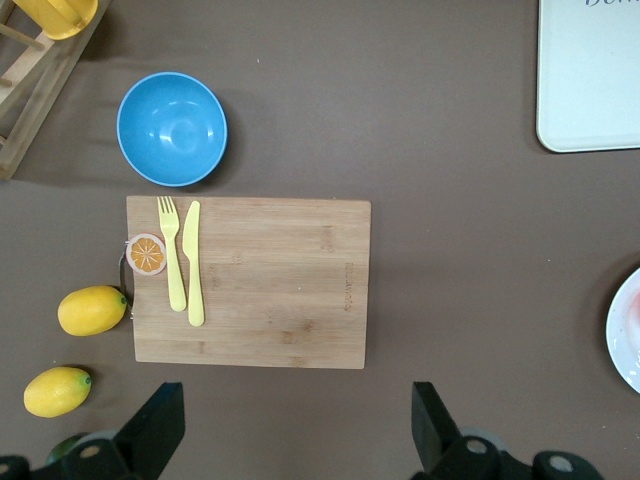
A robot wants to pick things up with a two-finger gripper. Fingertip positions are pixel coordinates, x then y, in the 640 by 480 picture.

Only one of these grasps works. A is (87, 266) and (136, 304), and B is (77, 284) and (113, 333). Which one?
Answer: B

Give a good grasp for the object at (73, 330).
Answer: [[80, 280], [113, 335]]

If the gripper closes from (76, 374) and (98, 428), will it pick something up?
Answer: No

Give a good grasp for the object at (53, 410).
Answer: [[42, 364], [83, 410]]

